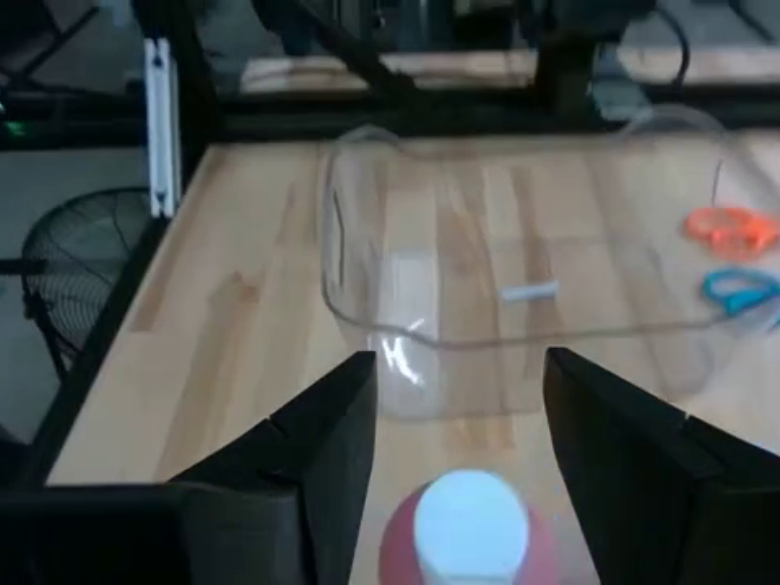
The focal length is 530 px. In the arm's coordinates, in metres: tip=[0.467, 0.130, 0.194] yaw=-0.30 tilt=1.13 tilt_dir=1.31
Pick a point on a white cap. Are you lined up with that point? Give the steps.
White cap: pixel (468, 514)
Where the gripper would land if lowered vertically: (476, 464)
Offset right in the image ≈ -0.002 m
Offset up in the image ≈ -0.013 m
Image right, in the arm's axes = (cos(yaw), sin(yaw)) = (cos(-0.30), sin(-0.30)) = (0.955, -0.296)
Image up, in the arm's axes = (-sin(yaw), cos(yaw)) = (0.296, 0.955)
Move = offset right × image right + offset up × image up = -0.002 × (0.955, -0.296) + (-0.013) × (0.296, 0.955) = (-0.006, -0.012) m
New position = tip + move = (0.467, 0.130) + (-0.006, -0.012) = (0.461, 0.118) m
Length of the move = √((-0.006)² + (-0.012)²) = 0.013 m
Lined up (within 0.02 m)? 0.013 < 0.02, so yes
